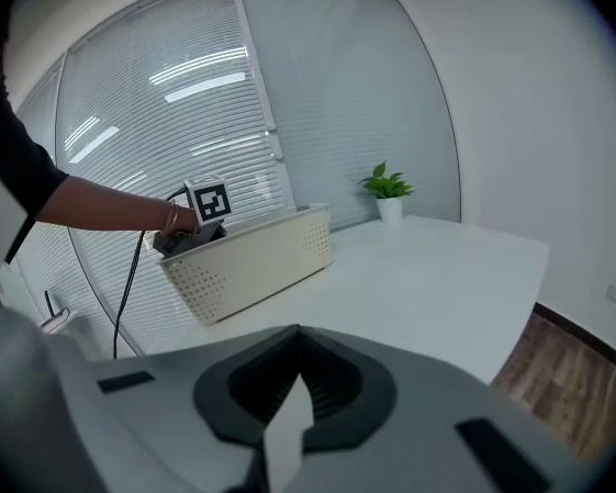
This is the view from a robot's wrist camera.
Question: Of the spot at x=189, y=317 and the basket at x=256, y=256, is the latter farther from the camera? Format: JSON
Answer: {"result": false}

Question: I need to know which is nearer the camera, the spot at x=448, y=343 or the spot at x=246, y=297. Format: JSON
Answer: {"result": "spot at x=448, y=343"}

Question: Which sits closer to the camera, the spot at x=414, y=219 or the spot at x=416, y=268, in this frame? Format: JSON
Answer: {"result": "spot at x=416, y=268"}

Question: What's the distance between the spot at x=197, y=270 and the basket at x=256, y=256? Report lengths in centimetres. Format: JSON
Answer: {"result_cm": 10.0}

